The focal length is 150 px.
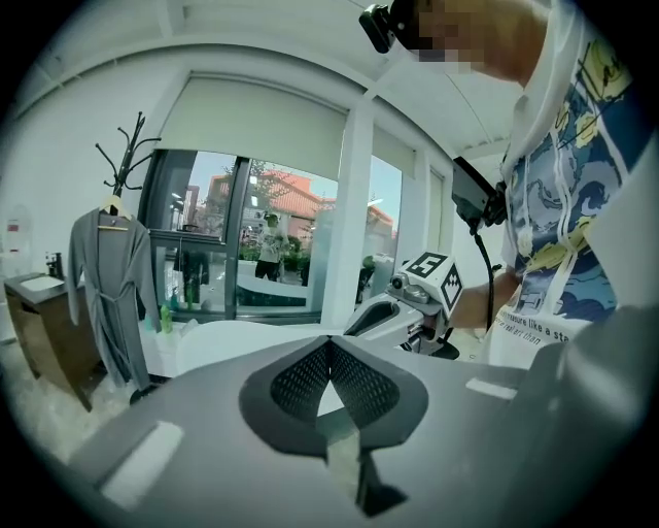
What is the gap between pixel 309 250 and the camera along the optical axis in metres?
1.403

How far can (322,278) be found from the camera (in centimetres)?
150.4

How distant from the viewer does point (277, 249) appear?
4.172 ft

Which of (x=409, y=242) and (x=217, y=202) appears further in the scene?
(x=409, y=242)

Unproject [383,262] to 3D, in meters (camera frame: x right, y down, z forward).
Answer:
(0.651, 0.005, 1.842)

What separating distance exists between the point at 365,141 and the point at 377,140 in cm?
38.4

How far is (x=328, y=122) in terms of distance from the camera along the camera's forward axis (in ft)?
3.837

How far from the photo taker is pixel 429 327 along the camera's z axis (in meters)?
0.183

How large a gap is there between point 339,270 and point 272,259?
0.571 metres

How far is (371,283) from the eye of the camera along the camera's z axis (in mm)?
1798

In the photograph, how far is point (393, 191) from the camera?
1.792 metres

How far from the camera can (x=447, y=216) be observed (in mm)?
2090

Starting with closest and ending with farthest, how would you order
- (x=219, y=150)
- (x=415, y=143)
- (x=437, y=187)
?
(x=219, y=150) < (x=415, y=143) < (x=437, y=187)

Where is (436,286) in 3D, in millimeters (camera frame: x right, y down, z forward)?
(134, 31, 174)

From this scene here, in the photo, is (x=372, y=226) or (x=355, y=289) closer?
(x=355, y=289)

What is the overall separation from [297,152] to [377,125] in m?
1.074

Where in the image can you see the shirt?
(564,257)

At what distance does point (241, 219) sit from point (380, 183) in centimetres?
154.2
